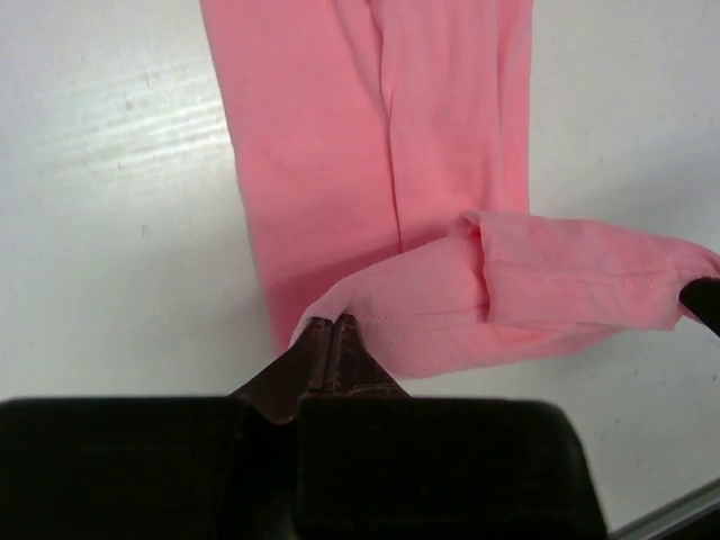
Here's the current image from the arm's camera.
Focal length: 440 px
Operator: What's the camera depth reading for point (98, 380)? A rough figure will do. Reply in plain English.
Robot: The z-distance from the camera to point (98, 380) is 9 inches.
Operator: Which is more close to camera, point (284, 252) or point (599, 438)? Reply in plain English.
Robot: Comparing point (284, 252) with point (599, 438), the nearer to the camera is point (284, 252).
Operator: Looking at this photo, what's the depth of point (504, 308)? A rough figure will do. Reply in plain English.
Robot: The estimated depth of point (504, 308) from the camera is 7 inches.
Operator: What is the direct line distance between point (624, 187) and point (140, 170)? A rough figure will do. Reply in plain English.
Robot: A string stretched from point (624, 187) to point (140, 170) would measure 12 inches.
Operator: what depth is point (141, 394) at
A rough figure will do. Reply in plain English.
Robot: The depth of point (141, 394) is 10 inches.
Operator: So how far away from us is point (140, 170) in this picture? A rough figure will do. Reply in plain English.
Robot: The depth of point (140, 170) is 9 inches.
